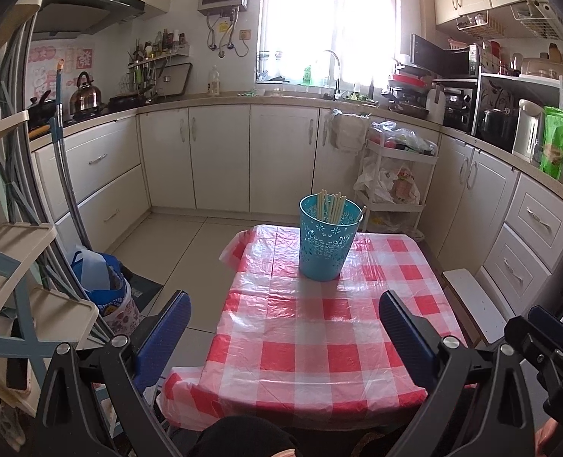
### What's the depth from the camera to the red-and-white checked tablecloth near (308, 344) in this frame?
I'd estimate 365 mm.

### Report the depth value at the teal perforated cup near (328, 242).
439 mm.

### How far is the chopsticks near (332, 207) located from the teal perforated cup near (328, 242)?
It's about 110 mm.

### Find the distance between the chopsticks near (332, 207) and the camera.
Maybe 515 mm.

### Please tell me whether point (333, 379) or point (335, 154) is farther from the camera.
Probably point (335, 154).

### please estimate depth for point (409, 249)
It's 611 mm away.

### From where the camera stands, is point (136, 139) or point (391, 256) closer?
Point (391, 256) sits closer.

